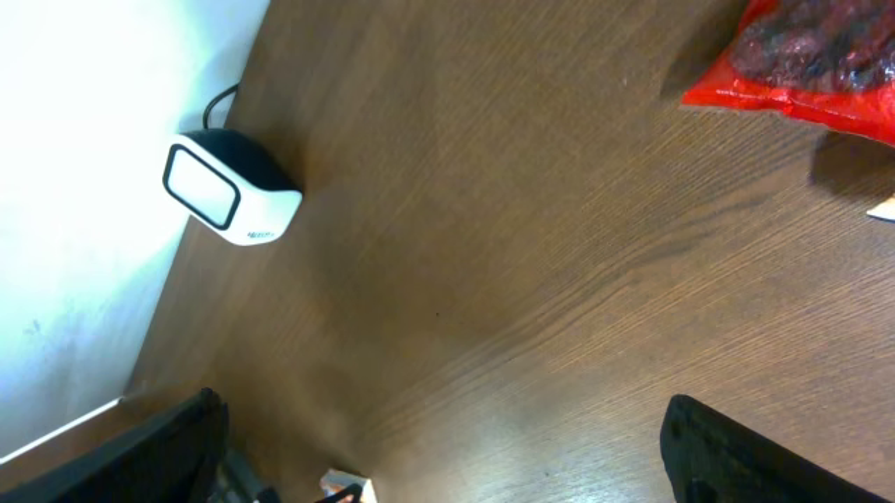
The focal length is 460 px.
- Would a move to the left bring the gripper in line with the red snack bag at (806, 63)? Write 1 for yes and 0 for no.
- 0
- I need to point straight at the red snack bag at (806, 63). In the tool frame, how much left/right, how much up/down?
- 17.5 cm right / 6.3 cm up
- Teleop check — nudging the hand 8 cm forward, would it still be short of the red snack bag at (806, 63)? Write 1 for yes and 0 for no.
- 1
